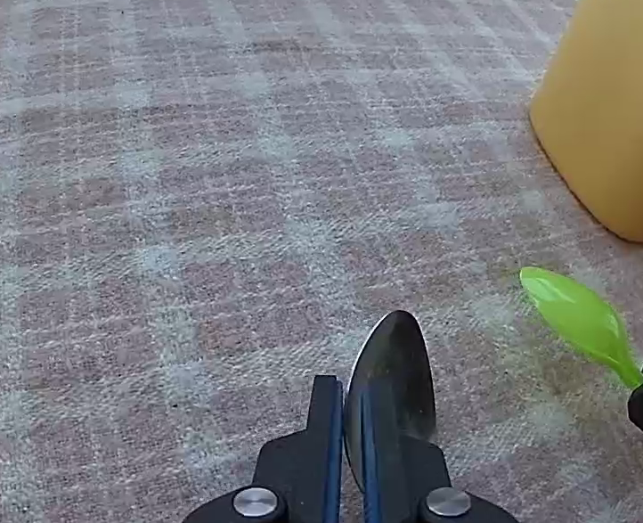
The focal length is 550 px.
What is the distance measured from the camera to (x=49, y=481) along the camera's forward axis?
11.5 cm

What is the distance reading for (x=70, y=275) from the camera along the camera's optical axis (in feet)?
0.484

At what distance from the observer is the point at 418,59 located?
0.249m

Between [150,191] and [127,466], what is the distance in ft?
0.288

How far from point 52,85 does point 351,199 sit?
0.126 m

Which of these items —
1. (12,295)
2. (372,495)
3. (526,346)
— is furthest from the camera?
(526,346)

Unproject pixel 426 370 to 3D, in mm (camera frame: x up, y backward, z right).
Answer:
(-30, -146, 28)

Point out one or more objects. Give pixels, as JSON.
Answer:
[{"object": "metal spoon", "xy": [398, 379]}]

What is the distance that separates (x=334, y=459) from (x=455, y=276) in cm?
10.1

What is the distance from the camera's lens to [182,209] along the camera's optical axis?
0.555ft

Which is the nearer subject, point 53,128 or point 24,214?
point 24,214

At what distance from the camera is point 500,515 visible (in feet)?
0.248

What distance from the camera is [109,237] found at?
0.157m

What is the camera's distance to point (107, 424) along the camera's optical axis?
0.127 m

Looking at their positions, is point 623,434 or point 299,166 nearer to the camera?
point 623,434

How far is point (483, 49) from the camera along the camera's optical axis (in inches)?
10.65

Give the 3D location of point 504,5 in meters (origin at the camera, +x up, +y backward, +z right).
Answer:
(0.167, -0.317, 0.118)

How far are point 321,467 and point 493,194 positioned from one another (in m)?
0.147
